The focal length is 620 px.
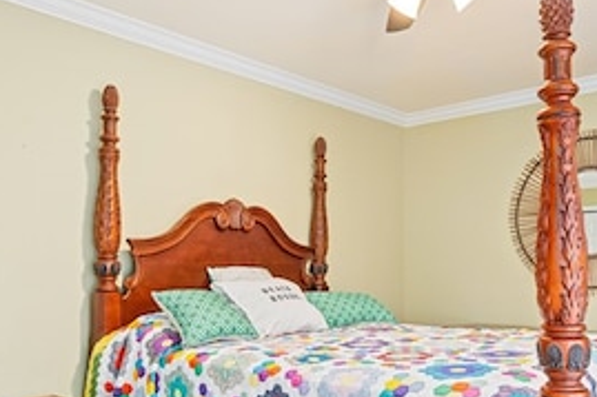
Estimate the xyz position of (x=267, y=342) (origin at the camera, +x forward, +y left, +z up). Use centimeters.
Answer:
(283, 14, -68)

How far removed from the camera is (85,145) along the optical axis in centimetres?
327

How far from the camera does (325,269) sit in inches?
167

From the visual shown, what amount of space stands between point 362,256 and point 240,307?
1.73m

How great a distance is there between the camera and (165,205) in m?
3.56

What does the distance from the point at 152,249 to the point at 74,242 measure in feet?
1.26

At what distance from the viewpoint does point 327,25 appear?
341cm

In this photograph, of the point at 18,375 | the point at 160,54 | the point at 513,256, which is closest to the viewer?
the point at 18,375

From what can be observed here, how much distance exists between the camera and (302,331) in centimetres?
320

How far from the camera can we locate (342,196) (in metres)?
4.61

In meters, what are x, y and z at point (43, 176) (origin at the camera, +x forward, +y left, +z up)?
(3.11, 1.16, 0.07)

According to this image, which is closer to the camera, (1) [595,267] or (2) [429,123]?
(1) [595,267]

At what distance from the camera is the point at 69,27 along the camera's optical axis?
331 cm

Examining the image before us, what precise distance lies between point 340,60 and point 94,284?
1.94 metres

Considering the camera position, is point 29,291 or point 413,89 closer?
point 29,291

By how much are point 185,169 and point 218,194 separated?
0.26m

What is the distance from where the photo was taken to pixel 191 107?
12.3 ft

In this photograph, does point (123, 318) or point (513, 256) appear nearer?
point (123, 318)

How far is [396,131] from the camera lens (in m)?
5.12

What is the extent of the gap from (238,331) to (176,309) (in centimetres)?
31

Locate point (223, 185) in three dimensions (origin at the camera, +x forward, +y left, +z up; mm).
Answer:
(3869, 432, 54)

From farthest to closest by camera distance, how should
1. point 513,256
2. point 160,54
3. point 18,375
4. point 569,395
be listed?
point 513,256 → point 160,54 → point 18,375 → point 569,395

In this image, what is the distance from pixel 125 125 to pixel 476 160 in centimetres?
253
